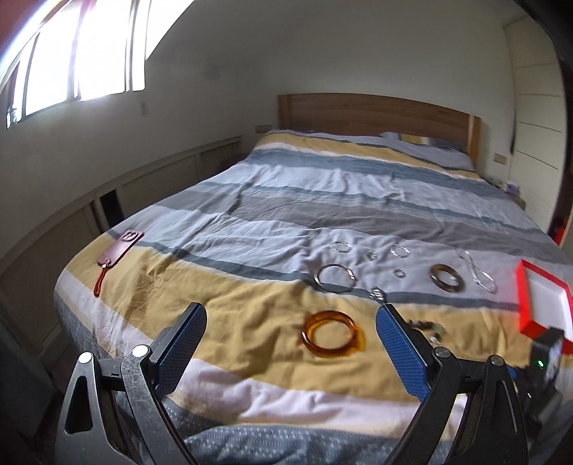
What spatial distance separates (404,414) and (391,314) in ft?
0.542

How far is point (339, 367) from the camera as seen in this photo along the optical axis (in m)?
0.226

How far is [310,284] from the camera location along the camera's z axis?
358 mm

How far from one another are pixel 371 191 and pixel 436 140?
129.9 centimetres

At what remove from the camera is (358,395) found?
0.636 ft

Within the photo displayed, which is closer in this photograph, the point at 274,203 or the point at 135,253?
the point at 135,253

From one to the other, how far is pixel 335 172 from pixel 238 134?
5.017ft

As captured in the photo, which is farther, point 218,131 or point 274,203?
point 218,131

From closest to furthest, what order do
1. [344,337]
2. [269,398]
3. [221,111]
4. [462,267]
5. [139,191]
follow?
[269,398], [344,337], [462,267], [139,191], [221,111]

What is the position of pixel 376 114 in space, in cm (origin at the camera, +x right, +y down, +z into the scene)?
(72.1, -108.6, 152.6)

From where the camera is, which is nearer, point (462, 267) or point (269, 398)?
point (269, 398)

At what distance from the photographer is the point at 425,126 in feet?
4.651

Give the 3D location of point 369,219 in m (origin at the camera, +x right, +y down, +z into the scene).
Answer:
(0.204, -0.063, 0.552)

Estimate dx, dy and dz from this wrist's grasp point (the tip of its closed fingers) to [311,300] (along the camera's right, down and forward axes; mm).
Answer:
(31, 53, 198)

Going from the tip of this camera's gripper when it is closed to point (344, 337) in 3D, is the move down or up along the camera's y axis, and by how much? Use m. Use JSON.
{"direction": "down", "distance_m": 0.090}

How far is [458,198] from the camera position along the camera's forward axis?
723mm

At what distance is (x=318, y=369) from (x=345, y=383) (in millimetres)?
39

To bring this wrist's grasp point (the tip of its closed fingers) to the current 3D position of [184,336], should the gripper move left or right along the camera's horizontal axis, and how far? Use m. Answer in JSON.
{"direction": "left", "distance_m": 0.047}

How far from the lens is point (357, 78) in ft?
4.718

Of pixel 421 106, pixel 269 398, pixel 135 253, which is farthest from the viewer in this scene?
pixel 421 106

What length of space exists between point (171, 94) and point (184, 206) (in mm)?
1131

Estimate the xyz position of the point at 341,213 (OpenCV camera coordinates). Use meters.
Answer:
(0.137, -0.081, 0.585)

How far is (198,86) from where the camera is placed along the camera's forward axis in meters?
1.307

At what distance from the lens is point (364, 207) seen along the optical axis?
2.033 ft

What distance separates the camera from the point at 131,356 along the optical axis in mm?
60

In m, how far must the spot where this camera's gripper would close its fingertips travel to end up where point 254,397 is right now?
0.171

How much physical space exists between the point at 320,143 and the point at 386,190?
86.1cm
